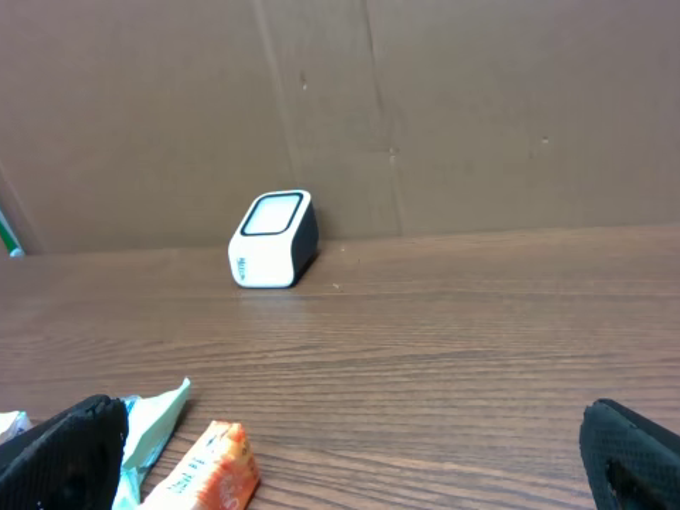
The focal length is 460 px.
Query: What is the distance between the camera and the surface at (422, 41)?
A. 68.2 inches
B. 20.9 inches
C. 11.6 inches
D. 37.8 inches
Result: B. 20.9 inches
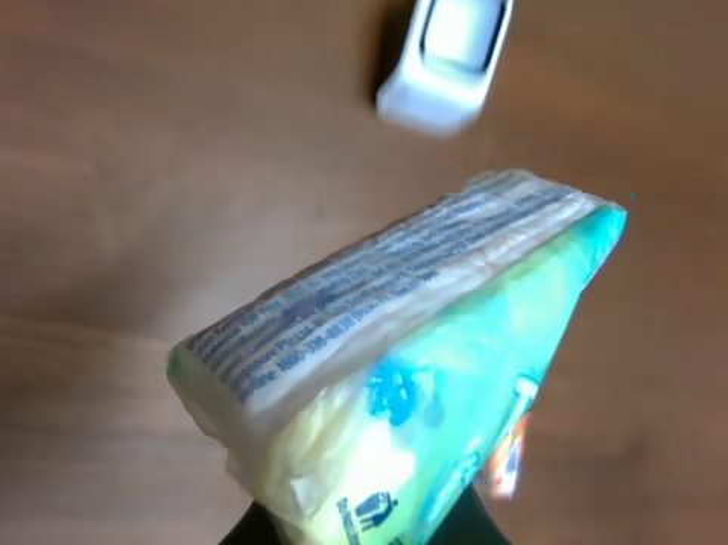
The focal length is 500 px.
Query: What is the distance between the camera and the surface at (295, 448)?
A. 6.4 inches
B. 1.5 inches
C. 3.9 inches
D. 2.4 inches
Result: D. 2.4 inches
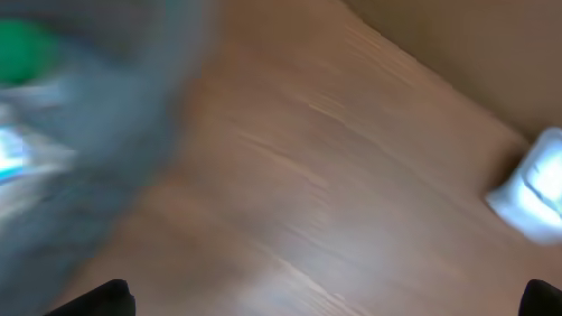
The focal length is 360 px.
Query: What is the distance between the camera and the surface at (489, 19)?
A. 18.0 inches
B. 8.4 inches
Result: A. 18.0 inches
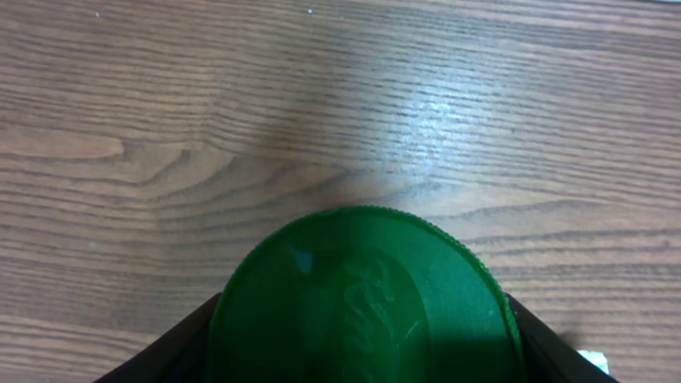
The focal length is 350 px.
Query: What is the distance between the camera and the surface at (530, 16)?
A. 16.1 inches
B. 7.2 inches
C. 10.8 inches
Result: B. 7.2 inches
